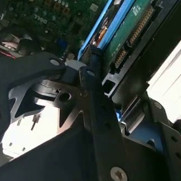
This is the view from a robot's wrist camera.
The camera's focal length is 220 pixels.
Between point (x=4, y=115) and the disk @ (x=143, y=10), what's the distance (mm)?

94mm

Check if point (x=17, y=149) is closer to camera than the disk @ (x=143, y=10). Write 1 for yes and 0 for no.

0

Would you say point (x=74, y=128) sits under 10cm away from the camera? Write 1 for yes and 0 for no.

1

